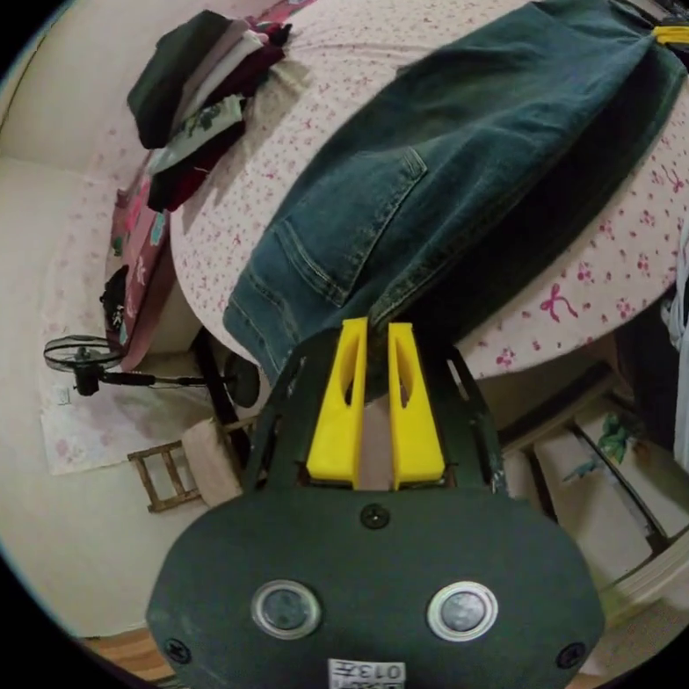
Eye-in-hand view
the camera and the surface at 358,543 more than 0.1 m apart?
Answer:
No.
So which is further, the surface at 188,479 or the surface at 515,388?
Answer:
surface at 188,479
Need the closer of the surface at 511,295 and the surface at 368,126 to the camera.
Answer:
surface at 511,295
Which of the surface at 184,313 or the surface at 422,453 is the shorter distance from the camera?
Answer:
surface at 422,453
Work out how far the surface at 511,295 is from the surface at 515,388. (in m) Leave out the unit.
Answer:
0.883
